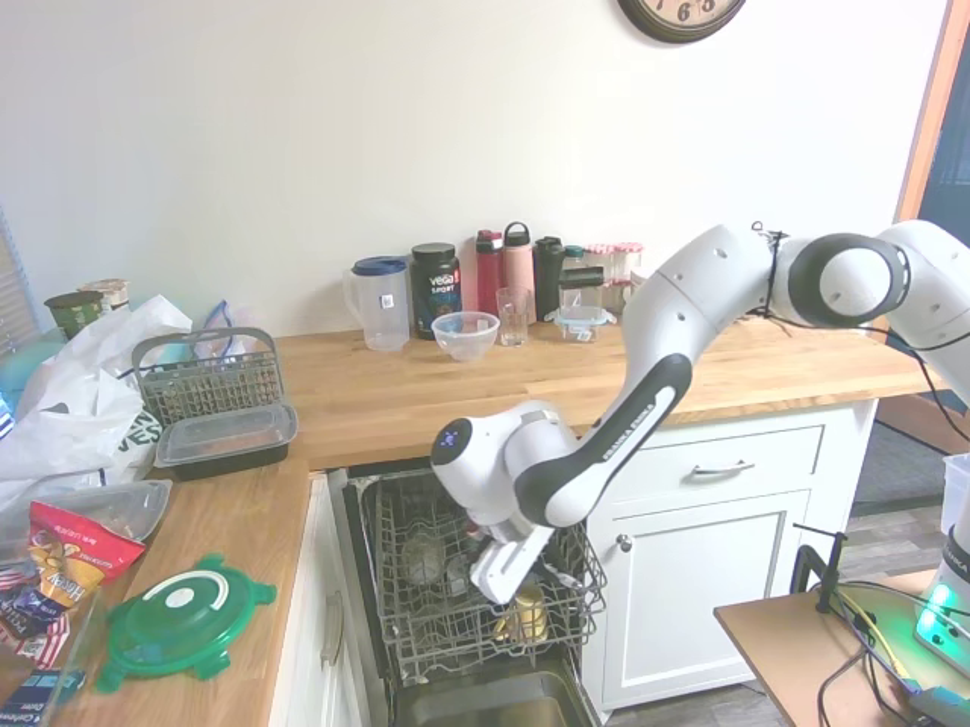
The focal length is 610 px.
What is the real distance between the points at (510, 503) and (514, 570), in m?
0.122
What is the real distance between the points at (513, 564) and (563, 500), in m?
0.213
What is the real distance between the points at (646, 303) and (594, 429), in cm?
16.2
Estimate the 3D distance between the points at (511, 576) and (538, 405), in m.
0.252
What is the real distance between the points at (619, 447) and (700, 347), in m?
0.153
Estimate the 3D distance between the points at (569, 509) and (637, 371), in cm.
17.5
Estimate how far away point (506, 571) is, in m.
0.843
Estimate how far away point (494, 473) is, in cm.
76.5
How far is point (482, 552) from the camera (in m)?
0.823
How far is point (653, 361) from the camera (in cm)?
68.6
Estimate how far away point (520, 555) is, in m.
0.859
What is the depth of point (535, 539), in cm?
87.8
